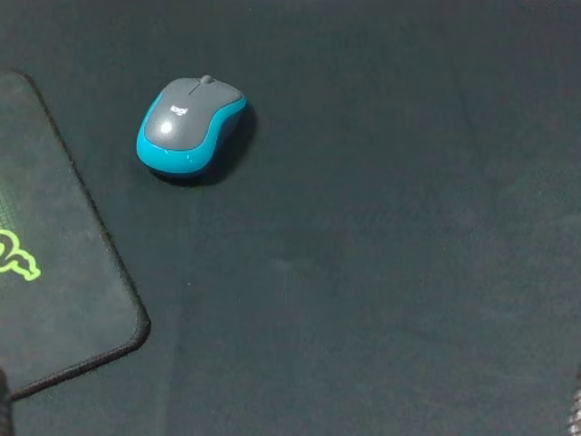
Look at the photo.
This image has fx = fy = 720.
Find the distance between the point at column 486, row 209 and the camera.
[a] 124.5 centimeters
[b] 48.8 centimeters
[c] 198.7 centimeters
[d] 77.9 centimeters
[b] 48.8 centimeters

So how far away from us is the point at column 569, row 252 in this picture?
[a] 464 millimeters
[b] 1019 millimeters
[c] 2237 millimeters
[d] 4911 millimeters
[a] 464 millimeters

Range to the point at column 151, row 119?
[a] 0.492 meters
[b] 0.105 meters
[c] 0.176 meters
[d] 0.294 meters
[a] 0.492 meters

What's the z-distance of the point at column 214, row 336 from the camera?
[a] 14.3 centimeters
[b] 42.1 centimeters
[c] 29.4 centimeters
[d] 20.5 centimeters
[b] 42.1 centimeters

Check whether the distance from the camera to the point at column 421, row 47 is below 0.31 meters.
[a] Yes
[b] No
[b] No

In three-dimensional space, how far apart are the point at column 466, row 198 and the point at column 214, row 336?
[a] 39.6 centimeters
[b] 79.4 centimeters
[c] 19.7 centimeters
[c] 19.7 centimeters

